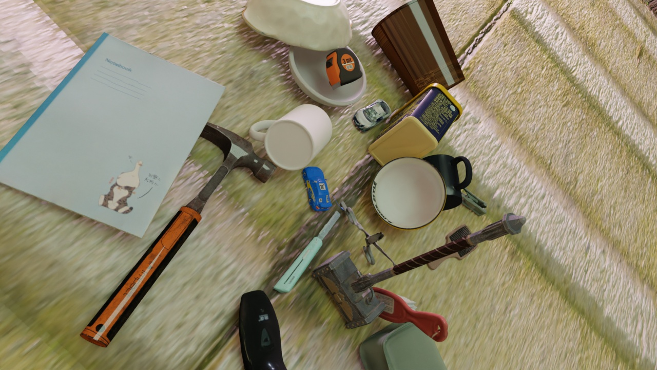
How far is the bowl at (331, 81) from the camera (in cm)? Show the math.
Edge pixels: (292, 76), (366, 76)
True span parallel to the image plane ≈ 12.6 cm
Span in the image = 366 - 292 = 74 px
Focal length ≈ 470 px
Depth = focal length × true span / span in the image = 470 × 12.6 / 74 = 80.0 cm
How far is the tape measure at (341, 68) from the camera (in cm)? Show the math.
Edge pixels: (335, 49), (348, 83)
True span parallel to the image plane ≈ 6.0 cm
Span in the image = √((348 - 335)² + (83 - 49)²) = 36 px
Depth = focal length × true span / span in the image = 470 × 6.0 / 36 = 78.3 cm
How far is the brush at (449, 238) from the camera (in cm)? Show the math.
Edge pixels: (427, 266), (471, 233)
True span parallel to the image plane ≈ 9.5 cm
Span in the image = √((471 - 427)² + (266 - 233)²) = 55 px
Depth = focal length × true span / span in the image = 470 × 9.5 / 55 = 81.2 cm
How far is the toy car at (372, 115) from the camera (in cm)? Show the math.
Edge pixels: (354, 125), (388, 104)
True span parallel to the image plane ≈ 7.1 cm
Span in the image = √((388 - 354)² + (125 - 104)²) = 40 px
Depth = focal length × true span / span in the image = 470 × 7.1 / 40 = 83.4 cm
